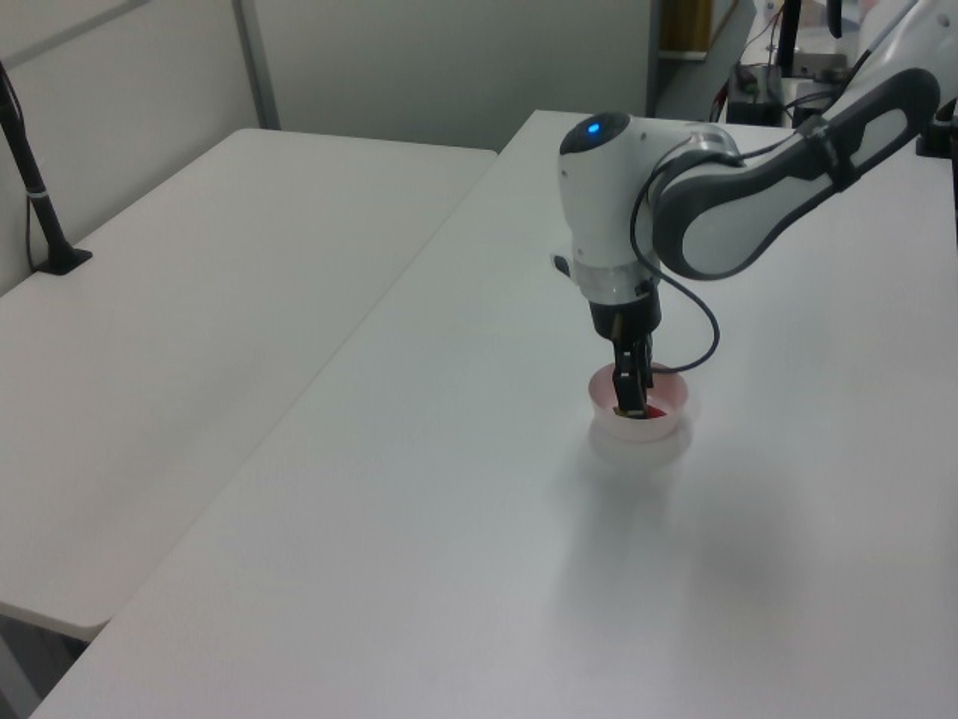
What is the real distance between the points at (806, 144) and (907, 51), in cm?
10.8
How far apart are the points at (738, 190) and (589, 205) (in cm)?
14.8
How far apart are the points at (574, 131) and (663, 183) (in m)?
0.103
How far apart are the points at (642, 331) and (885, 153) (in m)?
0.295
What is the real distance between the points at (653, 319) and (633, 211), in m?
0.139
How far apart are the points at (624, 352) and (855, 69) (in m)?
0.352
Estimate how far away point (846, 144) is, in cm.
75.6
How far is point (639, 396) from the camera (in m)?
0.975
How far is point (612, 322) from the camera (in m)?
0.956
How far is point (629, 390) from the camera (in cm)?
97.6
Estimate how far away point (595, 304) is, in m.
0.962
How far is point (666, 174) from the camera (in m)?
0.836
